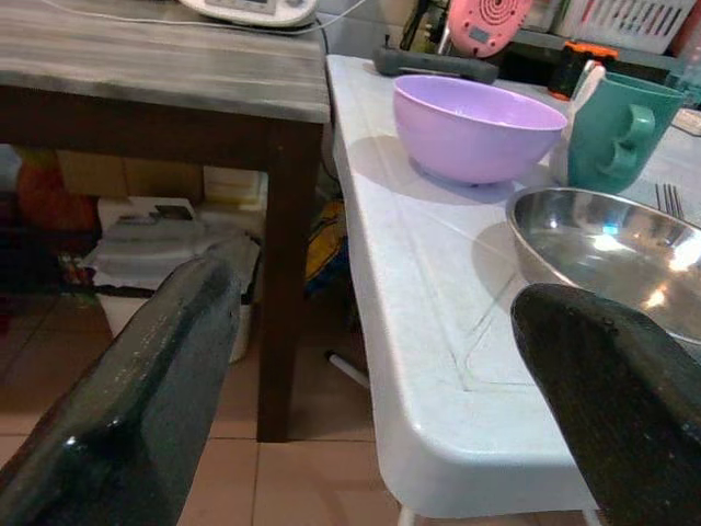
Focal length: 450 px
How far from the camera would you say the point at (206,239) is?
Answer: 96.7 cm
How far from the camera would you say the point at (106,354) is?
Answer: 6.5 cm
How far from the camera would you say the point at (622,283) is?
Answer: 27.4 cm
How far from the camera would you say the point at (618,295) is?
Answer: 26.5 cm
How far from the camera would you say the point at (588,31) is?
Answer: 78.8 cm
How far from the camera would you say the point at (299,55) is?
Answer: 67.7 cm
